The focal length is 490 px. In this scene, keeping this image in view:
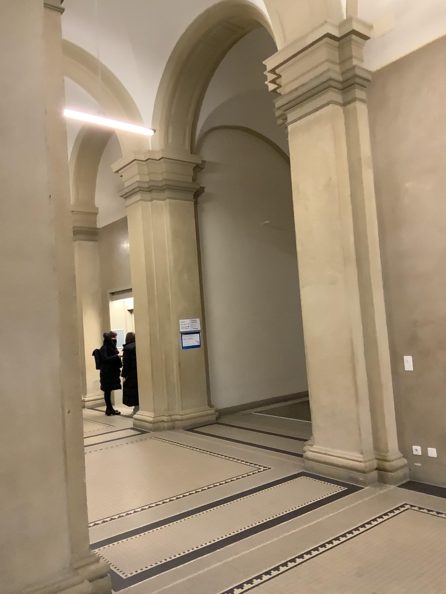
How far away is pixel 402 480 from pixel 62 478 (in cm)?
325

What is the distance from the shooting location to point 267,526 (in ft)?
12.9

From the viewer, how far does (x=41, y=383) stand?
2.93 m

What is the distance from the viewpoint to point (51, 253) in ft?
10.0

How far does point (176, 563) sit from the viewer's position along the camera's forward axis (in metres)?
3.42

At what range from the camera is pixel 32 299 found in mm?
2947

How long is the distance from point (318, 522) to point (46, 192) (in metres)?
3.23

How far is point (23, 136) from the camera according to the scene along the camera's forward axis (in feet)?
9.92

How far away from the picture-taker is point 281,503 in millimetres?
4383

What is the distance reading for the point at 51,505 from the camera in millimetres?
2920

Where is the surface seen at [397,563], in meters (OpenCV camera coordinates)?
(1.16, 1.81, 3.27)

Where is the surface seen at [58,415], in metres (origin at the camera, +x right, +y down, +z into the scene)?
(-0.99, 0.75, 2.98)

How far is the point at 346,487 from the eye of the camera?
4.66m

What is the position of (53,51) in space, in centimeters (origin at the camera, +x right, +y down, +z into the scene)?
(-110, -156, 321)
